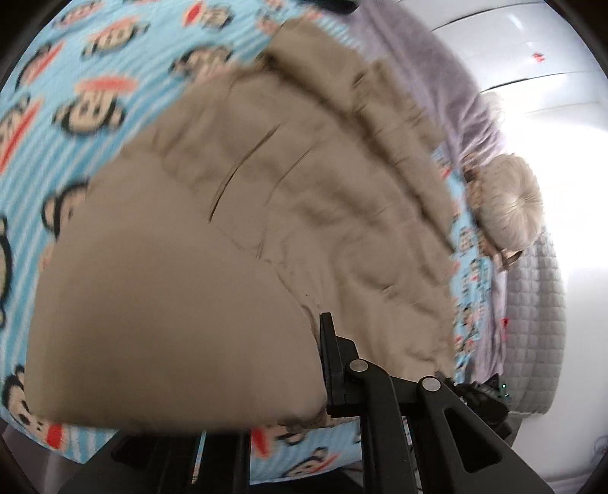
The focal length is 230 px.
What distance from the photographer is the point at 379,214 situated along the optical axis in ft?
0.840

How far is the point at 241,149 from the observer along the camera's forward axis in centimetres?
16.3

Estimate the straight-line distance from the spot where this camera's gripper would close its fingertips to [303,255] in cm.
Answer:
7.3

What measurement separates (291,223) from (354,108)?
0.181 meters

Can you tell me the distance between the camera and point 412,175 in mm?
324

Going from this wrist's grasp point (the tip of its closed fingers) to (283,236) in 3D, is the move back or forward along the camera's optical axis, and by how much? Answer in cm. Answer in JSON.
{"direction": "forward", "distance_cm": 5.4}

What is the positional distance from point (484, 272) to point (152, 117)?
99.3 centimetres

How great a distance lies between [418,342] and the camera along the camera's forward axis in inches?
11.99

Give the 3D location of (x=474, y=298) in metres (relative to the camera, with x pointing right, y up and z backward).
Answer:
(0.573, -0.132, -0.641)

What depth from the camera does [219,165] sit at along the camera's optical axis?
0.503 ft

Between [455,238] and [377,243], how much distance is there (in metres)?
0.458

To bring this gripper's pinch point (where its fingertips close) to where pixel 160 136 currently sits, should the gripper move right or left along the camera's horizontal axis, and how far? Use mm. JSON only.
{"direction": "left", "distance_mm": 101}

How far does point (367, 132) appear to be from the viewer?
26.4 cm

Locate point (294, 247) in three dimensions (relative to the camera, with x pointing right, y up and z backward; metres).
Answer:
(-0.009, 0.010, -0.189)

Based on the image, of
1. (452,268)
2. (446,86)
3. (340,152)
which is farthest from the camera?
(446,86)

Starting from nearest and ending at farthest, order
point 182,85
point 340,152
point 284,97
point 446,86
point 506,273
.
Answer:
point 182,85 → point 284,97 → point 340,152 → point 446,86 → point 506,273

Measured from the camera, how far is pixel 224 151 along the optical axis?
0.505 ft

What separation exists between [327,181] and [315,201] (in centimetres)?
2.6

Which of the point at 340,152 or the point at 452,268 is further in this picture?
the point at 452,268

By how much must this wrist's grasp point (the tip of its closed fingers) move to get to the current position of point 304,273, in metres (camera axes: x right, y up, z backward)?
(0.000, 0.023, -0.059)

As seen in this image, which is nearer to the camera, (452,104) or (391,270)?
(391,270)

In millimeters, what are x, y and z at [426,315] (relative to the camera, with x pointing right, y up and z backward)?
(188, -87, -327)

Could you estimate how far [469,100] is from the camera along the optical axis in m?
0.603

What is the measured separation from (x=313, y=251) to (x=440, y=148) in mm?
702

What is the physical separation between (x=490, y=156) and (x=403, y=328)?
41.65 inches

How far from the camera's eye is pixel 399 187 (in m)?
0.324

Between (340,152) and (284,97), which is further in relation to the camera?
(340,152)
